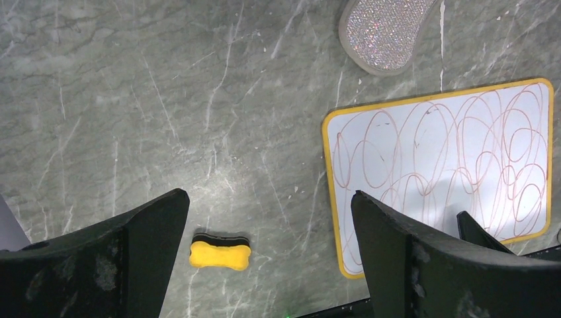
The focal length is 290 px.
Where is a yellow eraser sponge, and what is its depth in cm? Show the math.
Location: (217, 252)
Opposite edges: (190, 249), (250, 254)
Apparent size = √((250 - 190)² + (254 - 249)²) = 60 px
Physical size ≈ 7.1 cm
Distance from the camera = focal length × physical size / apparent size = 290 × 7.1 / 60 = 34.3 cm
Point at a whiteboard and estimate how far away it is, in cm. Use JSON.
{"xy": [444, 154], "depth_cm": 36.6}
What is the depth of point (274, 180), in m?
0.344
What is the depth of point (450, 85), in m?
0.338
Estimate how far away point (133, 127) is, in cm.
30.0
